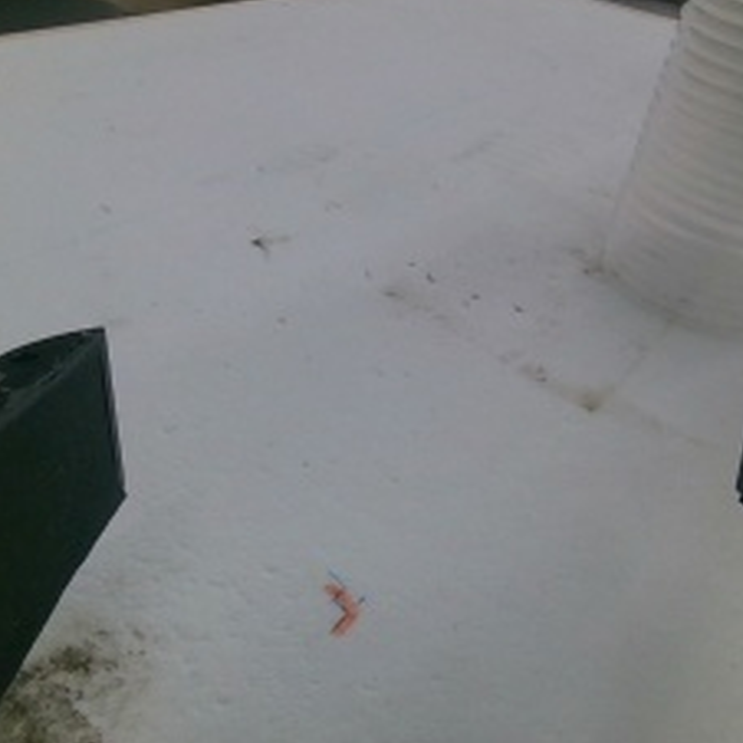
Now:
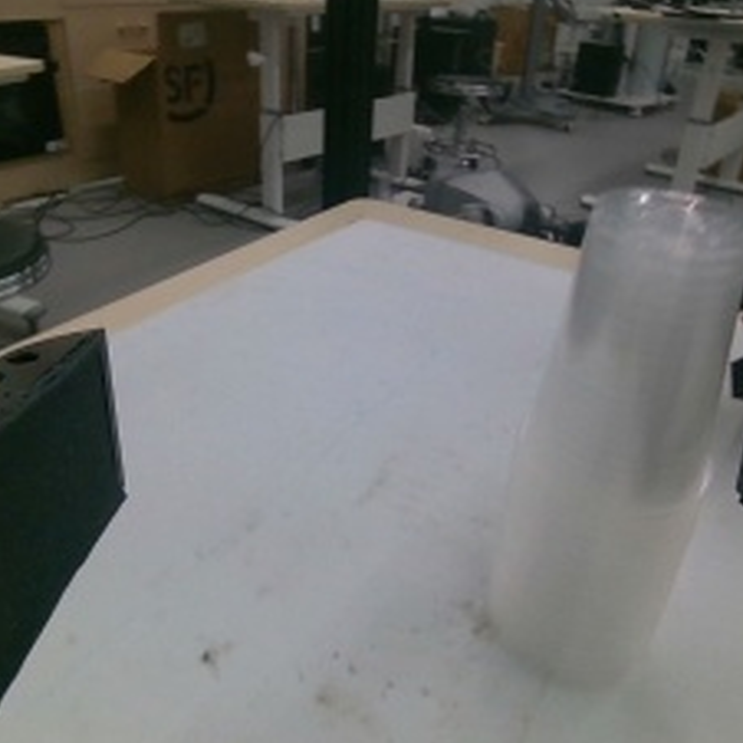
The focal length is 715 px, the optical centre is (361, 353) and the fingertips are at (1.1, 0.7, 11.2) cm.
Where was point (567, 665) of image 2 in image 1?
[696, 315]
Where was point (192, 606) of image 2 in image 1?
[246, 205]
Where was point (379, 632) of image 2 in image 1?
[468, 255]
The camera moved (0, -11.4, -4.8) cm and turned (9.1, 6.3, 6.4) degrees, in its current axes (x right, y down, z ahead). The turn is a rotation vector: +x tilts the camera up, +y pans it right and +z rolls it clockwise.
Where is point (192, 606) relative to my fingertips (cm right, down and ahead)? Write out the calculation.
In image 1: (246, 205)
Lens distortion: small
Without the rotation = (246, 205) rotated by (-9.1, -6.3, -6.4) degrees = (157, 336)
Parallax in y = 336 - 606 = -270 px
Pixels from centre = 336 - 353 = -17 px
Depth = (focal length × move down - pixels from centre × move ahead) / parallax = (715 × (-11.4) - (-17) × (-4.8)) / (-270) = (-8151 - 81.6) / (-270) = -8232.6 / (-270) = 30.5 cm
Right of the camera = (x - centre x) × depth / focal length = (192 - 361) × 30.5 / 715 = -7.2 cm
Down from the camera = (y - centre y) × depth / focal length = (606 - 353) × 30.5 / 715 = 10.8 cm
Offset = (right, down, depth) - fingertips = (-7.2, 10.8, 30.5) - (1.1, 0.7, 11.2) = (-8.3, 10.1, 19.3) cm
Between the fingers? no
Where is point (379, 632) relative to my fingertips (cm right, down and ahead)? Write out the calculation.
In image 1: (468, 255)
Lens distortion: small
Without the rotation = (468, 255) rotated by (-9.1, -6.3, -6.4) degrees = (383, 363)
Parallax in y = 363 - 632 = -269 px
Pixels from centre = 363 - 353 = 10 px
Depth = (focal length × move down - pixels from centre × move ahead) / parallax = (715 × (-11.4) - 10 × (-4.8)) / (-269) = (-8151 - (-48)) / (-269) = -8103 / (-269) = 30.1 cm
Right of the camera ≈ 0.8 cm
Down from the camera ≈ 11.9 cm
Offset = (right, down, depth) - fingertips = (0.8, 11.9, 30.1) - (1.1, 0.7, 11.2) = (-0.3, 11.2, 18.9) cm
Between the fingers? no
